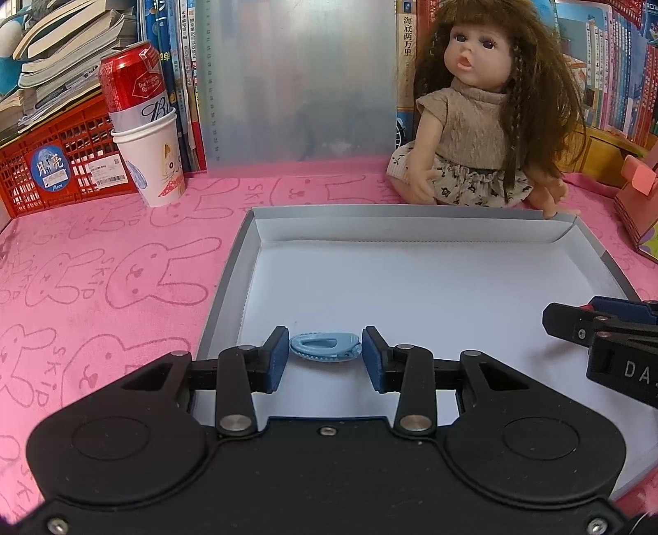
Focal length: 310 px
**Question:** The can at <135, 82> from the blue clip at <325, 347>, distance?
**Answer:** 28.2 cm

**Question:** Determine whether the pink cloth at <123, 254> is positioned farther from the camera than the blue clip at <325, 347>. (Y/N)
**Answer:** Y

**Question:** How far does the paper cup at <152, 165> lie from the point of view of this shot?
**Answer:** 27.4 cm

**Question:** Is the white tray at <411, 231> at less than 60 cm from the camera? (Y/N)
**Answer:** Y

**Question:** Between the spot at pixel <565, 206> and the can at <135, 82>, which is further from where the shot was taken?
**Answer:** the spot at pixel <565, 206>

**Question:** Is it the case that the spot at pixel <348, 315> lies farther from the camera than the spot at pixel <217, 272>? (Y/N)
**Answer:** N

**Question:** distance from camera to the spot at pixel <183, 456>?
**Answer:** 4.5 cm

